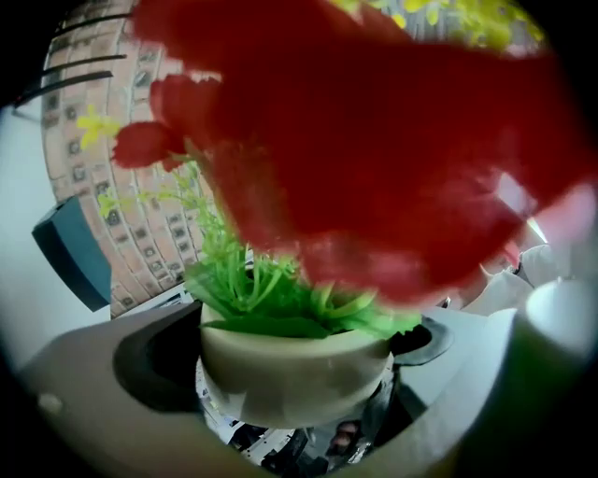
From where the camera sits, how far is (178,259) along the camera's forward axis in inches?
16.97

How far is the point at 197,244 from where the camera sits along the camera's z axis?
1.550ft

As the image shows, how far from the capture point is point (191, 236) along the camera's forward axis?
43.8 centimetres

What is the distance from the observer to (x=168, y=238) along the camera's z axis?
370 mm

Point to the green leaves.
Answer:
[252,288]

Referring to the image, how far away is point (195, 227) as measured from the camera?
1.433 feet

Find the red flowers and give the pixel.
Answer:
(375, 140)
